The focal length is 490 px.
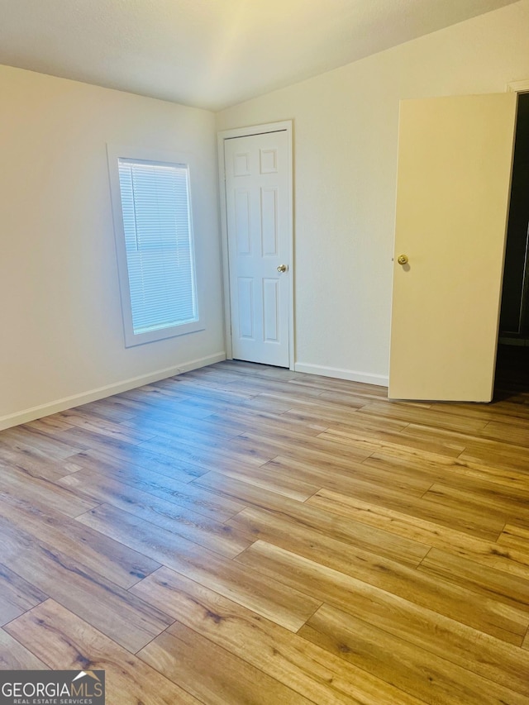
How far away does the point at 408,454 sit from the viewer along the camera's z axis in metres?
2.89

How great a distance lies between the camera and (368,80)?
3.75 metres

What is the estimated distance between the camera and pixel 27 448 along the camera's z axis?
3.11 meters

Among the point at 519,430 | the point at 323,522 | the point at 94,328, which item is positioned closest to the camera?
the point at 323,522

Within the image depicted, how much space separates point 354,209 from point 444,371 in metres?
1.48

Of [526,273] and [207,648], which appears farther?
[526,273]

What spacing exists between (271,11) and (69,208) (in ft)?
6.18

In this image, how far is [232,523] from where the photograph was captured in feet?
7.32

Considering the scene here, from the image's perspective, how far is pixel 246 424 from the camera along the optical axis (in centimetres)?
339

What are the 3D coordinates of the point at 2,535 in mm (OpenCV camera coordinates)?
(-1163, 813, 2191)

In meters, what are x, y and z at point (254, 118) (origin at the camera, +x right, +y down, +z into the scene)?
(-0.09, -2.09, 4.42)

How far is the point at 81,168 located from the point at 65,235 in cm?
51

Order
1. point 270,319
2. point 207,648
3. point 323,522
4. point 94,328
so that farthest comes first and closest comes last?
point 270,319 > point 94,328 > point 323,522 > point 207,648

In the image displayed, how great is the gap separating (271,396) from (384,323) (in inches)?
43.2

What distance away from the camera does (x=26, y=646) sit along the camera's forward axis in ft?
5.22

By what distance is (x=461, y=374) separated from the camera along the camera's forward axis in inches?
142

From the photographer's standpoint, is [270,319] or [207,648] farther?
[270,319]

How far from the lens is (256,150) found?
4.46 meters

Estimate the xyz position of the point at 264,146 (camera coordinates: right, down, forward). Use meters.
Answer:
(0.00, -1.83, 4.40)

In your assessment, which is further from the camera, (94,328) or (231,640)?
(94,328)

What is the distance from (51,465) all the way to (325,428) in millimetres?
1700

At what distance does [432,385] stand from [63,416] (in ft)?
9.01

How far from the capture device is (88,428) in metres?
3.41
